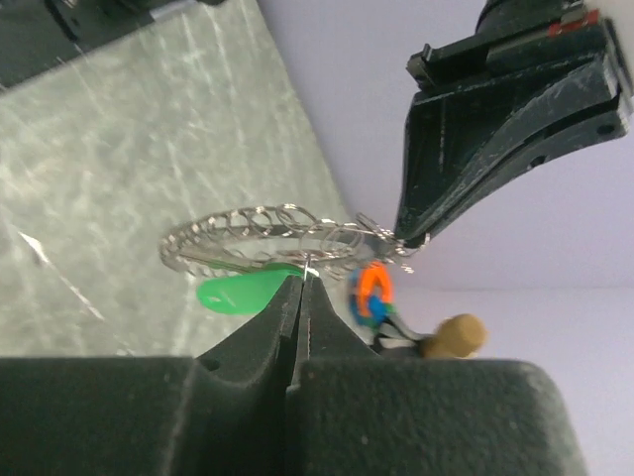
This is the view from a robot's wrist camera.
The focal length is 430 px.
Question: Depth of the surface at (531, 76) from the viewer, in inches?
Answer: I'd say 7.9 in.

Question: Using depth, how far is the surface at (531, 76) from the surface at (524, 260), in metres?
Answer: Somewhere around 0.741 m.

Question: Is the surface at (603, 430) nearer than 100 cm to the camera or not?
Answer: yep

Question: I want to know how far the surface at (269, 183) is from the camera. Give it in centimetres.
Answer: The surface at (269, 183) sits about 68.1 cm away.

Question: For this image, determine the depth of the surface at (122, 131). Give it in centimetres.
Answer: It's 46.4 cm away.

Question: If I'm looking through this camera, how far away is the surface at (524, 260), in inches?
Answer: Depth: 33.9 in.

